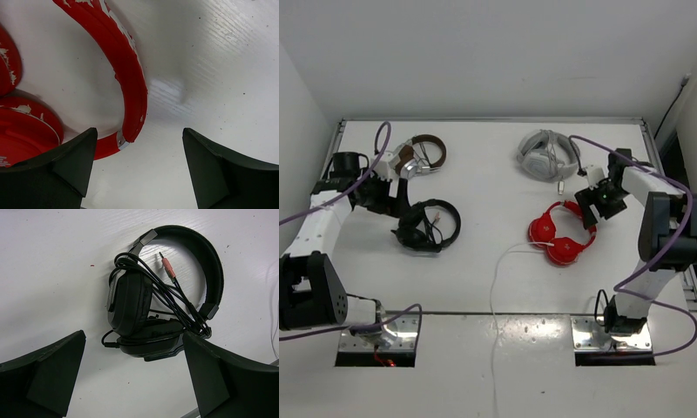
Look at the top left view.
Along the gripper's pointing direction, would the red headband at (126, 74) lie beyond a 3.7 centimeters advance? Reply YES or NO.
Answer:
NO
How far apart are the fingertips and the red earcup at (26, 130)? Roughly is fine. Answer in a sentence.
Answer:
The distance separating the red earcup at (26, 130) from the fingertips is 10 centimeters.
